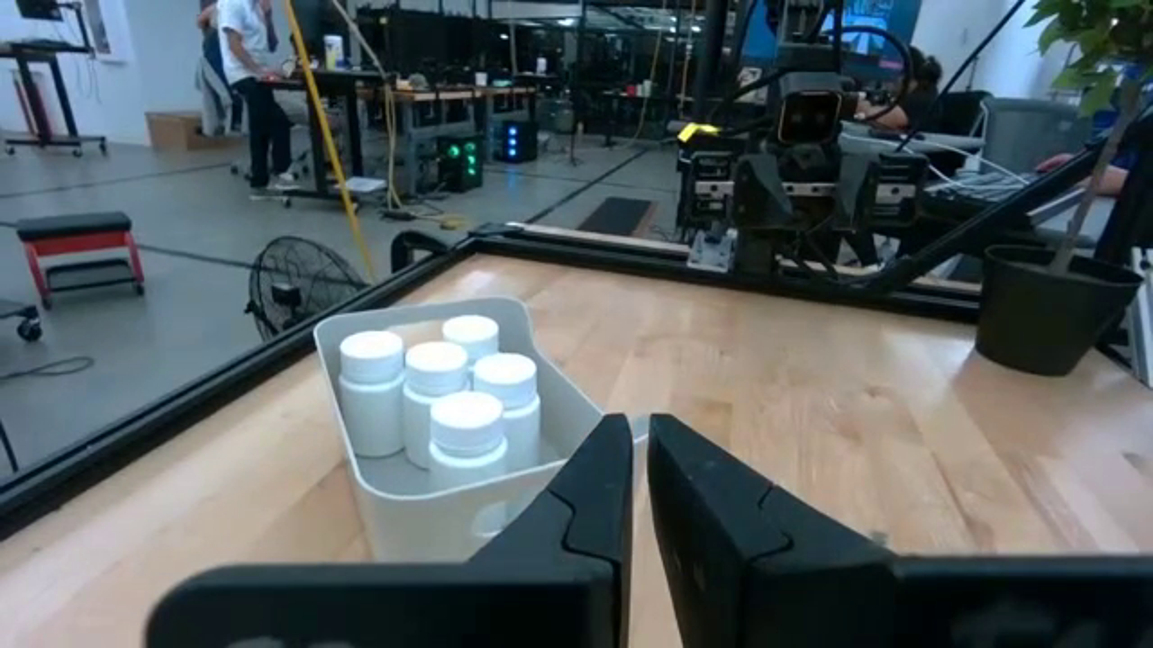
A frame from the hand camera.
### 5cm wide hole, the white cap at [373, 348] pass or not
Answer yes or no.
yes

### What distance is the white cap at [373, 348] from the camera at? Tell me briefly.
In this image, the depth of the white cap at [373, 348] is roughly 34.8cm.

